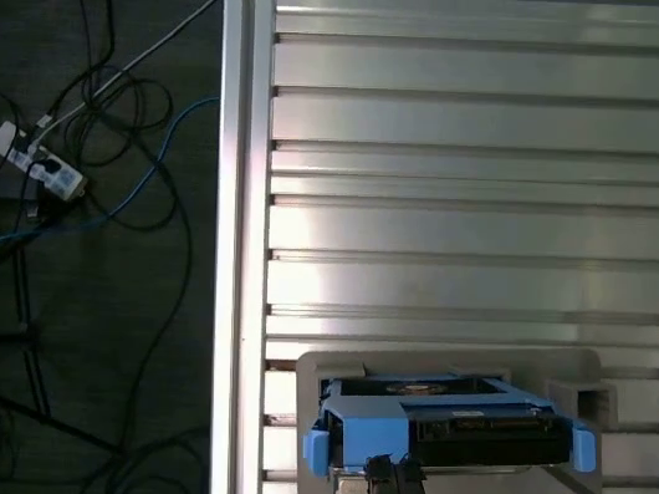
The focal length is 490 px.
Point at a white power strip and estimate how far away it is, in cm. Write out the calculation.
Position in the image: (66, 183)
Edges: (30, 175), (48, 150)
Size in pixels = sqrt((48 - 30)**2 + (175 - 150)**2) = 31 px
Physical size ~ 7.3 cm
Distance from the camera = focal length * physical size / size in pixels = 490 * 7.3 / 31 = 115.4 cm
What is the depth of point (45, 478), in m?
1.163
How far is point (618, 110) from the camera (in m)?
0.360
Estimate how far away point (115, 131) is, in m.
1.170
